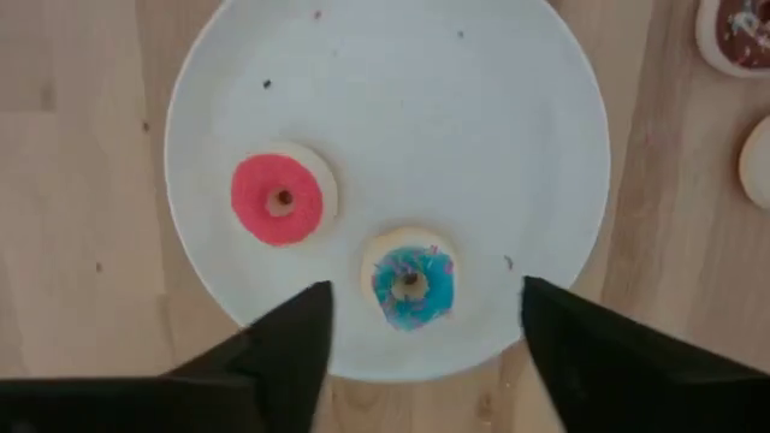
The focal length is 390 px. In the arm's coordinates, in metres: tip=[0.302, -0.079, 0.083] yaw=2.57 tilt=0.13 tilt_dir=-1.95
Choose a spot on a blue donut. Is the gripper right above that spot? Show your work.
Blue donut: at (410, 260)
Going straight down, the gripper lands at: (413, 221)
Offset right in the picture ≈ -0.001 m
Offset up in the picture ≈ -0.015 m
Picture right, in the arm's axes = (cos(yaw), sin(yaw)) = (cos(2.57), sin(2.57)) = (-0.841, 0.541)
Picture up, in the arm's axes = (-sin(yaw), cos(yaw)) = (-0.541, -0.841)
Move = offset right · picture right + offset up · picture up = -0.001 · (-0.841, 0.541) + (-0.015) · (-0.541, -0.841) = (0.009, 0.012) m
New position = tip + move = (0.302, -0.079) + (0.009, 0.012) = (0.311, -0.067) m
Length of the move = √(0.009² + 0.012²) = 0.015 m
Lined up (within 0.02 m)? 0.015 < 0.02, so yes
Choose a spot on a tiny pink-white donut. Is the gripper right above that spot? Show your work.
Tiny pink-white donut: at (284, 185)
Going straight down, the gripper lands at: (413, 221)
Offset right in the picture ≈ -0.057 m
Offset up in the picture ≈ 0.020 m
Picture right, in the arm's axes = (cos(yaw), sin(yaw)) = (cos(2.57), sin(2.57)) = (-0.841, 0.541)
Picture up, in the arm's axes = (-sin(yaw), cos(yaw)) = (-0.541, -0.841)
Move = offset right · picture right + offset up · picture up = -0.057 · (-0.841, 0.541) + 0.020 · (-0.541, -0.841) = (0.037, -0.048) m
New position = tip + move = (0.302, -0.079) + (0.037, -0.048) = (0.339, -0.127) m
Length of the move = √(0.037² + (-0.048)²) = 0.061 m
Lined up (within 0.02 m)? 0.061 ≥ 0.02, so no
